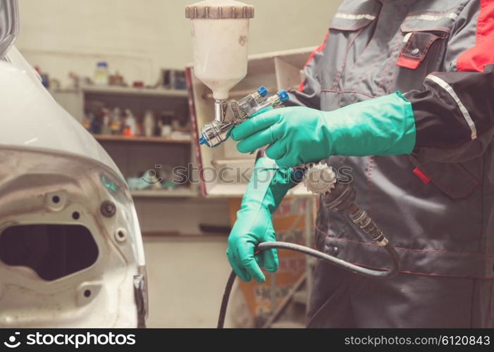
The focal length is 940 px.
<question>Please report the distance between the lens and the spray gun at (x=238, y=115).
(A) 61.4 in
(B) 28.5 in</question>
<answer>A</answer>
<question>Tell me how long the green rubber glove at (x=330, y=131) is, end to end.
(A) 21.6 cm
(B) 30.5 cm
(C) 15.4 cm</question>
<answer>B</answer>
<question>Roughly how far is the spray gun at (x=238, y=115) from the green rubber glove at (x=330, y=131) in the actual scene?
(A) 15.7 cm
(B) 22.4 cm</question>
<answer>A</answer>
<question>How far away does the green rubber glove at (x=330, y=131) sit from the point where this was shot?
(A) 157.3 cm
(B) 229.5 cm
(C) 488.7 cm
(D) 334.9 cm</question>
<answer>A</answer>
